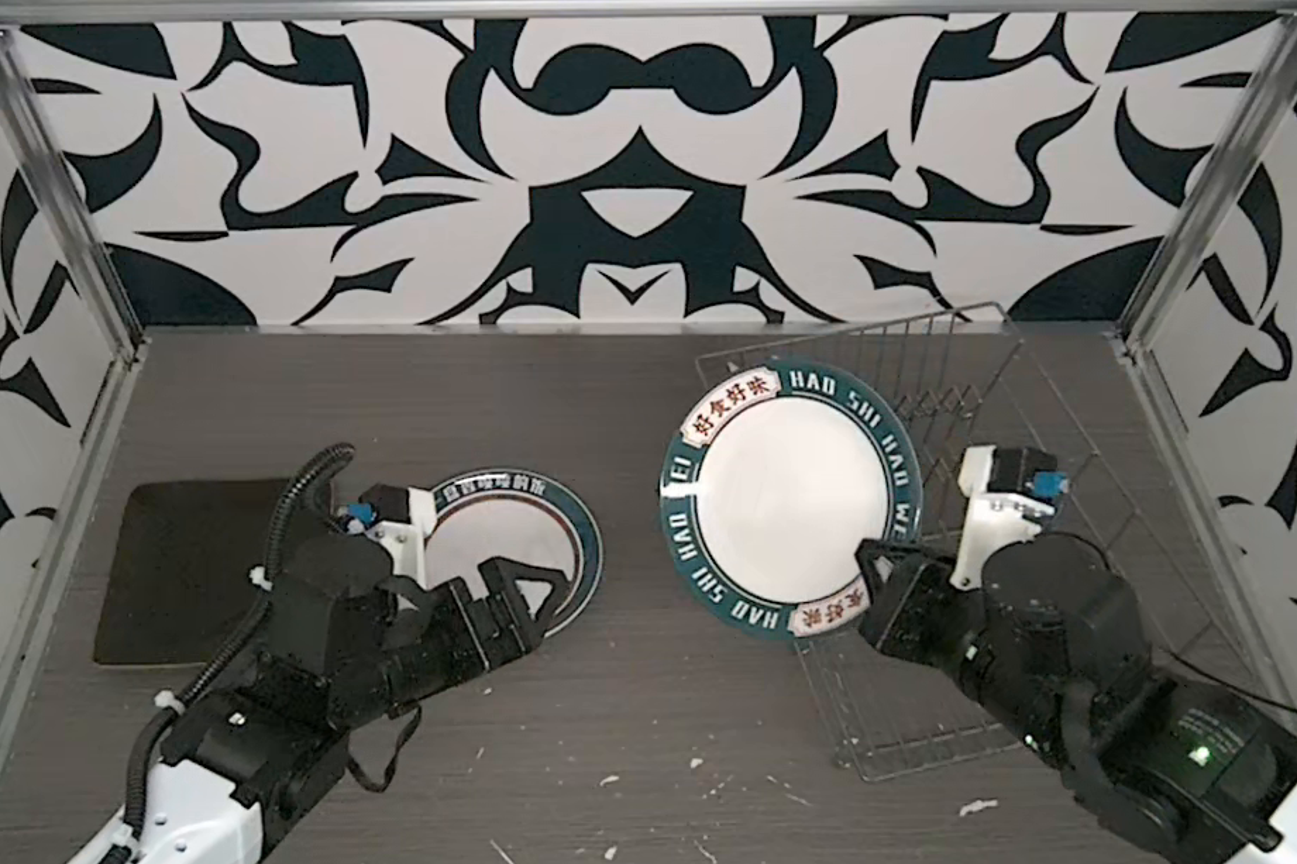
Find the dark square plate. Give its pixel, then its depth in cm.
(151, 523), 104.9 cm
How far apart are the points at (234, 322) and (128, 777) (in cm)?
82.6
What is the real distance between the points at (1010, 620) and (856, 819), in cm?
41.2
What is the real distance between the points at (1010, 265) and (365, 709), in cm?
92.5
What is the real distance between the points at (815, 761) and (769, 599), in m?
0.206
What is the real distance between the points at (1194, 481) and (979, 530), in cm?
67.8
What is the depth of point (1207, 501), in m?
1.162
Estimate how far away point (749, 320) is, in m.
1.293
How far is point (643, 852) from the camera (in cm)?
86.6
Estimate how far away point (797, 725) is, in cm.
91.0
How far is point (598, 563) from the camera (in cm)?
101.3
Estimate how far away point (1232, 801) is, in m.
0.490
